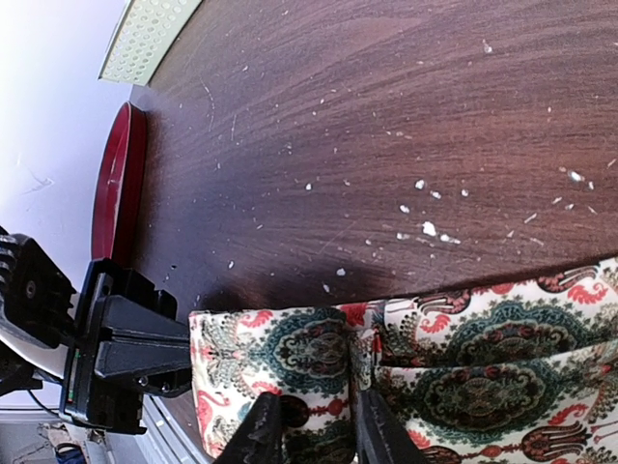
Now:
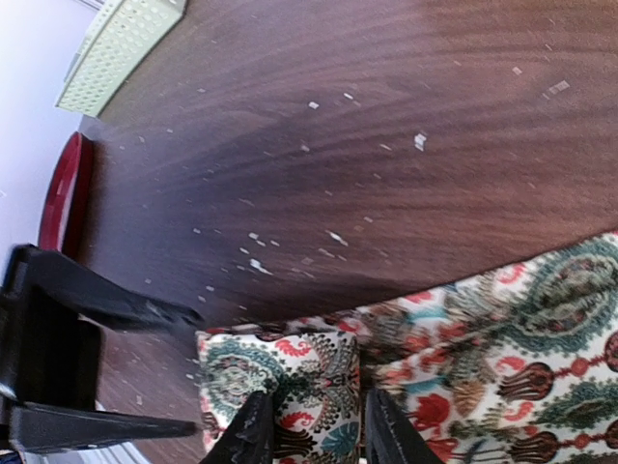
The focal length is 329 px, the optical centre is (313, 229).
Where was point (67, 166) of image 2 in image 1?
[119, 142]
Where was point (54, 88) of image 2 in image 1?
[98, 65]
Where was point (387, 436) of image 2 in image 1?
on the gripper
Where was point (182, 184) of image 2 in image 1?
[271, 128]
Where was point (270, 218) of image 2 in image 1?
[446, 157]
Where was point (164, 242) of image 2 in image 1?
[250, 210]
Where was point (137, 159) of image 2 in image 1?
[201, 114]
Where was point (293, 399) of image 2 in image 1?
moved
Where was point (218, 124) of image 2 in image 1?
[320, 42]
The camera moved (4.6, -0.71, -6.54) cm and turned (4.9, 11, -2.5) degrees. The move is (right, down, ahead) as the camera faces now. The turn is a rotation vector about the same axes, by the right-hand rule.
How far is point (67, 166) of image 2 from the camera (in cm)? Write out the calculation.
In image 1: (119, 142)
Lens distortion: too large to triangulate
Depth ≈ 51.2 cm
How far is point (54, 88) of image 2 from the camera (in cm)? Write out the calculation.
In image 1: (98, 65)
Lens distortion: too large to triangulate
Depth ≈ 53.4 cm
